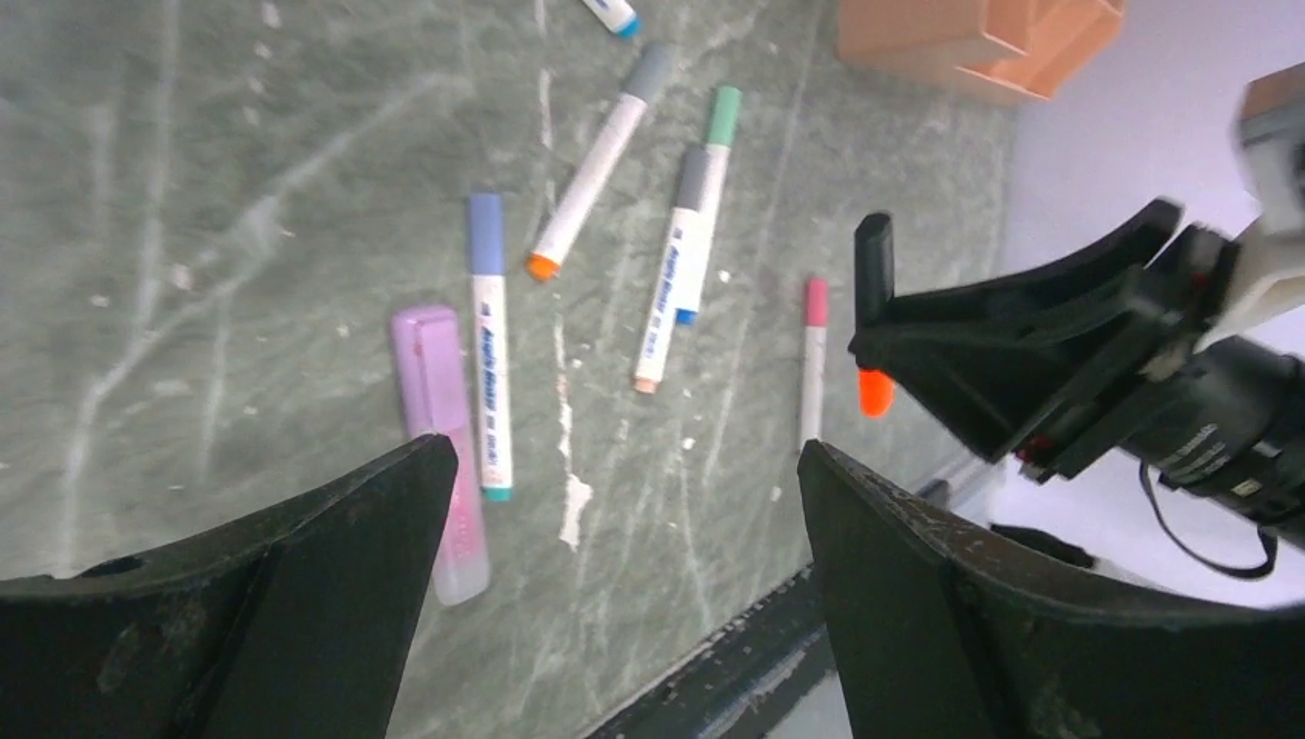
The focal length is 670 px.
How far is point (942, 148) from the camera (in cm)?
55.4
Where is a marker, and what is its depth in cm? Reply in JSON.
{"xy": [654, 65], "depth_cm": 30.4}
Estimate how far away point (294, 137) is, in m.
0.206
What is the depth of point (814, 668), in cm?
52.1
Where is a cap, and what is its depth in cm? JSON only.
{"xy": [482, 200], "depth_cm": 24.9}
